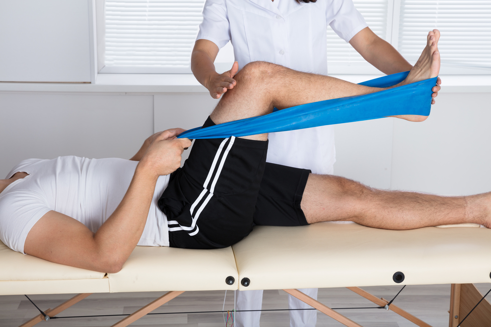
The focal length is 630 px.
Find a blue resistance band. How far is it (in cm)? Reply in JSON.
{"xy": [334, 111], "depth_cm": 167.3}
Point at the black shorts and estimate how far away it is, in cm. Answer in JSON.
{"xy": [229, 194], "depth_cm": 170.6}
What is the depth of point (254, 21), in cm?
201.7
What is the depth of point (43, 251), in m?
1.630
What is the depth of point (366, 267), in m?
1.659
